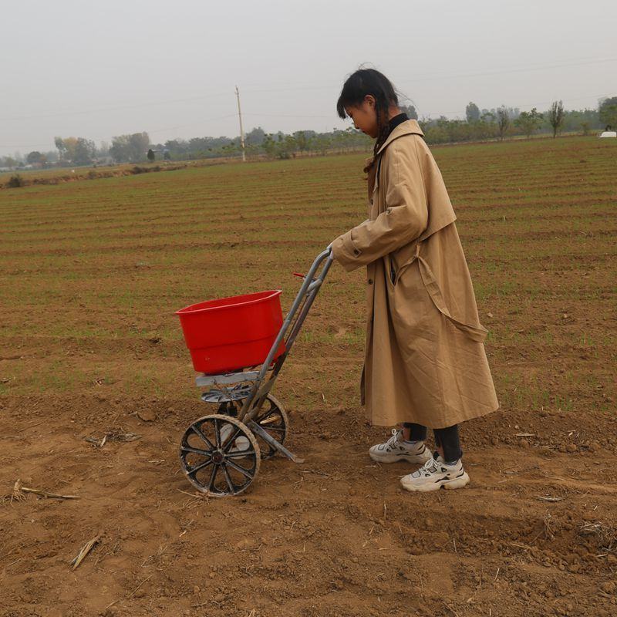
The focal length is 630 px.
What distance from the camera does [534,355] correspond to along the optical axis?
5234 millimetres

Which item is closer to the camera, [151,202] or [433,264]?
[433,264]

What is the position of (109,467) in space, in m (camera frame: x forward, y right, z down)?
(4.07, -1.28, 1.03)

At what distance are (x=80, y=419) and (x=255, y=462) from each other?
6.58 ft

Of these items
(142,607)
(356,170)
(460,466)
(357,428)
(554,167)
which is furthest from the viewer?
(356,170)

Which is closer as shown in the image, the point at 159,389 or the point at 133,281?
the point at 159,389

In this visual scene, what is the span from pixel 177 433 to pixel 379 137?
2.58m

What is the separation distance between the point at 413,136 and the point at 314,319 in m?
3.89

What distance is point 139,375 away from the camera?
5559 mm

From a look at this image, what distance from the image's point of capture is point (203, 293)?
8.54 meters

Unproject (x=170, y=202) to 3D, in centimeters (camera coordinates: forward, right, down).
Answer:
(2102, -462, -354)

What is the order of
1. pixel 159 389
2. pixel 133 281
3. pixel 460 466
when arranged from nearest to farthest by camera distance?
pixel 460 466 < pixel 159 389 < pixel 133 281

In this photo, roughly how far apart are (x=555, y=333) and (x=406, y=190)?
3.41 metres

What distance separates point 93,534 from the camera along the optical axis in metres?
3.29

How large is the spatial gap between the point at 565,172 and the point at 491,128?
49893 millimetres

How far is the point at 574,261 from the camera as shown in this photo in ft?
27.9

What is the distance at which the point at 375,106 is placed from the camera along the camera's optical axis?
3.08 meters

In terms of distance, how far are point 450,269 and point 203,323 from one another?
4.26 feet

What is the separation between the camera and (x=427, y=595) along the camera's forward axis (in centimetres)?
260

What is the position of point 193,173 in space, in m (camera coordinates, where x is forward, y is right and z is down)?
(42.91, -7.86, -9.23)

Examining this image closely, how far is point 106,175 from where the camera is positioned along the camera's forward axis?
51000mm

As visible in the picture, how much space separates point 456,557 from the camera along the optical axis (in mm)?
2846

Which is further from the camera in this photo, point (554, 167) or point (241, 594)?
point (554, 167)
